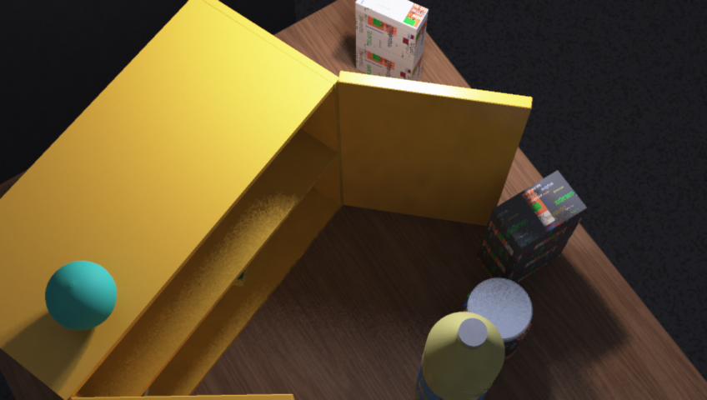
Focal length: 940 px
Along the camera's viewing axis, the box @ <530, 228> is 115 cm out.
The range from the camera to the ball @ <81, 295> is 87 cm.
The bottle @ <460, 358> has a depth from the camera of 100 cm.
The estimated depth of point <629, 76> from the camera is 244 cm.
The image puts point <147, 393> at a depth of 125 cm.
